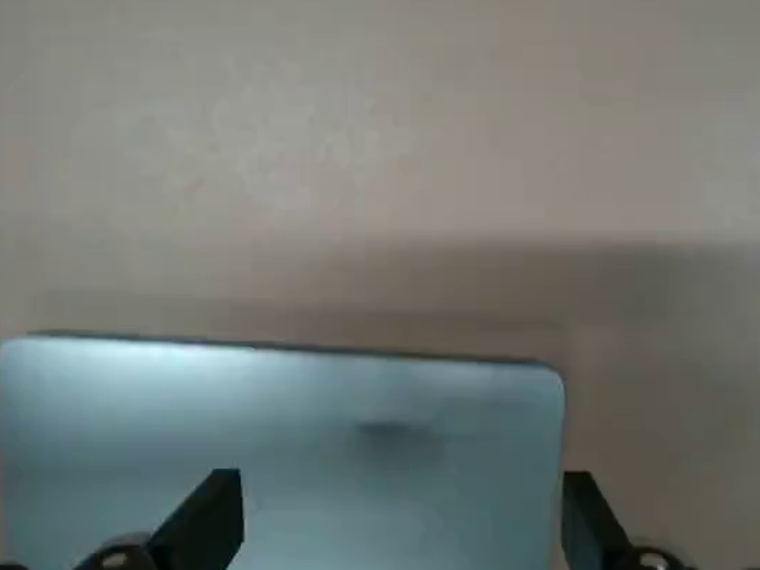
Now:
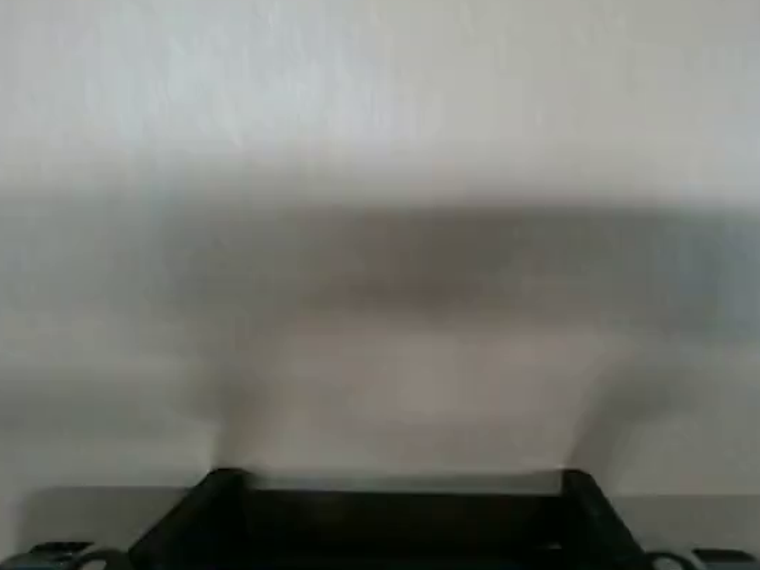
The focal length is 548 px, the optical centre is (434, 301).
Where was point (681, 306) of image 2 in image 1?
[492, 450]
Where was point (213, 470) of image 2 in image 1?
on the gripper
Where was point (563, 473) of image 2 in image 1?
on the gripper
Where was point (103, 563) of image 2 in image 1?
on the gripper
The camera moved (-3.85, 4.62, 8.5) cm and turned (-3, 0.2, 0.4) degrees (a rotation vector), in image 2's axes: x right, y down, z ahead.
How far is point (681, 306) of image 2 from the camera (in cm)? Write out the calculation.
Match in image 1: (492, 450)
Lens distortion: small
Corrected for the turn = (492, 450) rotated by (3, -0.2, -0.4) degrees = (490, 419)
Parallax in x = 490 − 681 = -191 px
Pixels from centre = 490 − 434 = 56 px
Depth = (focal length × move right − pixels from centre × move ahead) / parallax = (548 × (-3.85) − 56 × 8.5) / (-191) = (-2109.8 − 476) / (-191) = -2585.8 / (-191) = 13.5 cm
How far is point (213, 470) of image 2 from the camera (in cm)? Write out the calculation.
Match in image 1: it moves with the camera, so can't triangulate
Depth ≈ 13.8 cm
